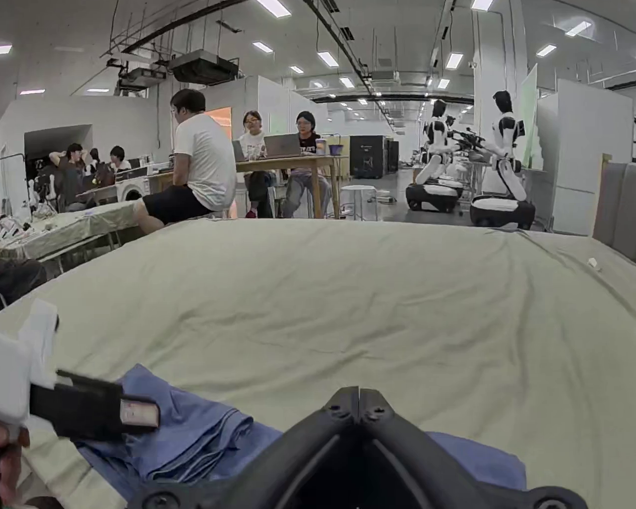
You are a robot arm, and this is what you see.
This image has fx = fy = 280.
Does the spot at pixel 384,38 sit beyond the 3.9 m mark from the camera? Return JSON.
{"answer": true}
Is the spot at pixel 217,224 nearer to the point the photo was taken from than the spot at pixel 536,93? Return JSON.
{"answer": true}
In this image, which is closer: the spot at pixel 441,305 or the spot at pixel 331,114? Return JSON.
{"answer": "spot at pixel 441,305"}
From the camera, how far is the spot at pixel 336,210? Give it in metres. Return JSON.
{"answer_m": 2.61}
Compute the depth of the spot at pixel 391,128 in camera coordinates. Give it in metres. Return JSON.
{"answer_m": 7.30}
Checking: how far is the spot at pixel 391,128 from the spot at pixel 441,305? Give it in metres. Return JSON.
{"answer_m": 7.95}
